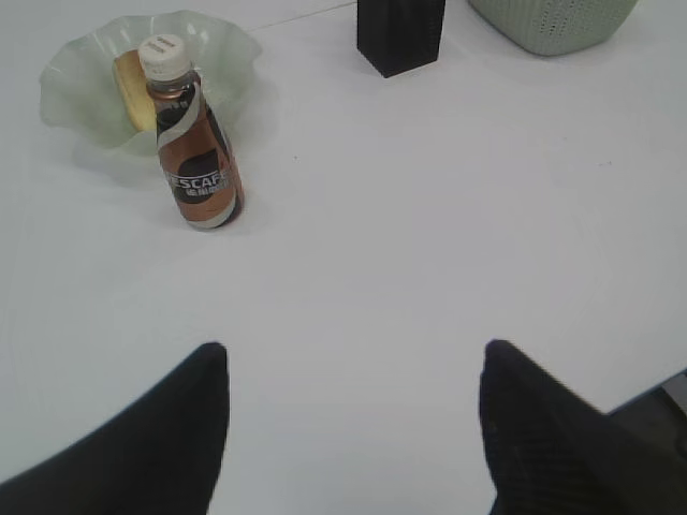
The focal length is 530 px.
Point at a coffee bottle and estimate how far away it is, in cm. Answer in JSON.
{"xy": [194, 149], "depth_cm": 39.3}
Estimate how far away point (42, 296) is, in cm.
42.2
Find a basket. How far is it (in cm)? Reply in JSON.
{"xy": [550, 27], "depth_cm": 57.1}
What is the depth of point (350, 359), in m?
0.382
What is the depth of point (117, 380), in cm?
37.7
